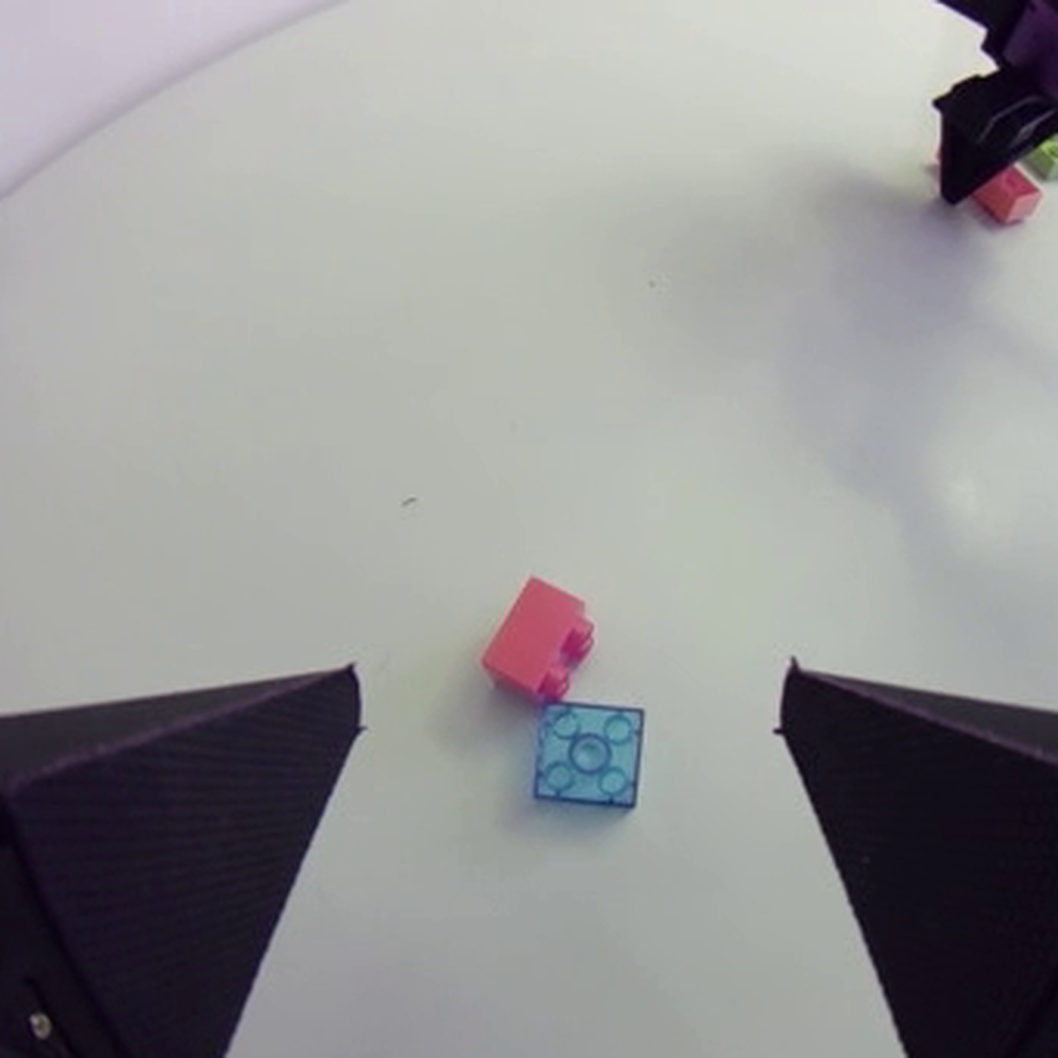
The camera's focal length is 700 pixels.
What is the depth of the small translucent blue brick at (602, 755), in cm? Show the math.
Real size ~ 3.0 cm
Endpoints: (540, 748), (638, 759)
Apparent size = sqrt((638 - 540)**2 + (759 - 748)**2) = 99 px
Depth = focal length * real size / apparent size = 700 * 3.0 / 99 = 21.2 cm
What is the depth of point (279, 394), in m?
0.289
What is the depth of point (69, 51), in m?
0.366
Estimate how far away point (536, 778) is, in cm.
19.8
